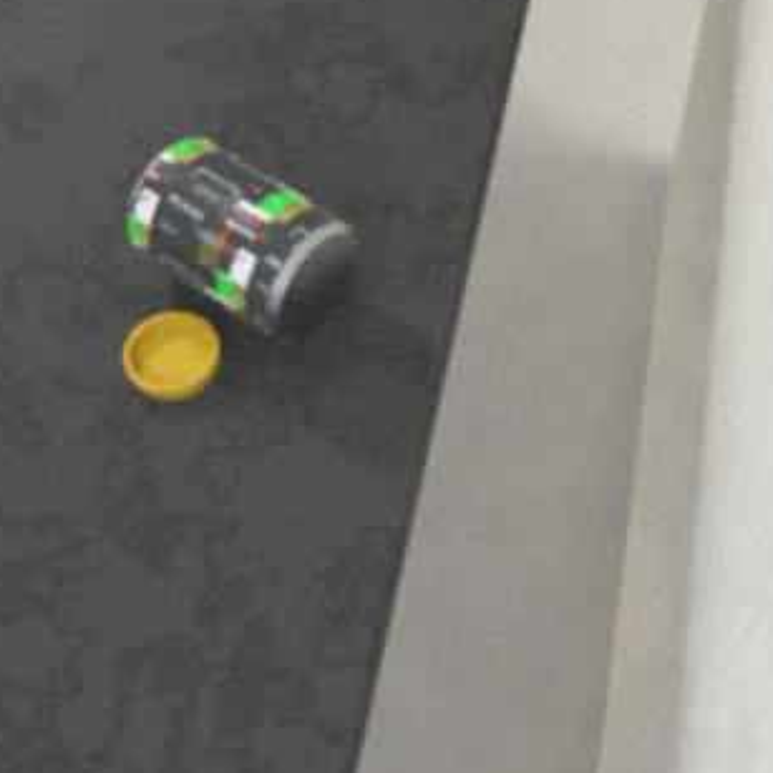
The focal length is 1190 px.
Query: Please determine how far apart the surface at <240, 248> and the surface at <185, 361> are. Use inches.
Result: ~3.2 inches
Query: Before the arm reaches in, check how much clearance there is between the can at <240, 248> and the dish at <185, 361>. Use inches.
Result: ~0.5 inches
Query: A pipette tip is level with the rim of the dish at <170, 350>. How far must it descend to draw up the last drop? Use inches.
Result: ~0.3 inches
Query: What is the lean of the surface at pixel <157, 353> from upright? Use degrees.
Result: ~90°
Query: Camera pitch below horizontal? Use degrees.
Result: ~58°
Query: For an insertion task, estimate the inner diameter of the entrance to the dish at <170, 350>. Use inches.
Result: ~1.8 inches
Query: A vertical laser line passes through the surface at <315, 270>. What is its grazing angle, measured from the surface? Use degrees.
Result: ~0°
